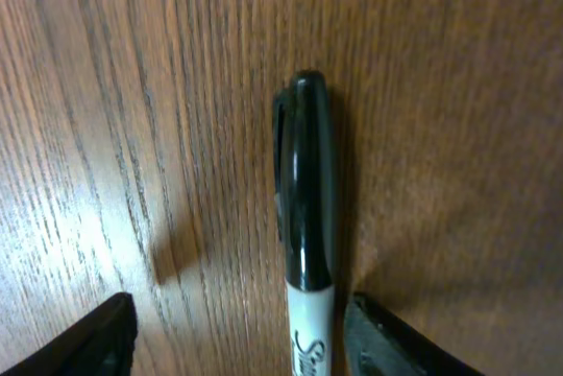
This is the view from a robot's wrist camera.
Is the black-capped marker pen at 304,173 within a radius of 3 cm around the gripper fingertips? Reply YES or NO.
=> NO.
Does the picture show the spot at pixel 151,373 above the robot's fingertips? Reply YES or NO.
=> NO.
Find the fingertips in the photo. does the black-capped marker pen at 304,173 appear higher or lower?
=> Higher.
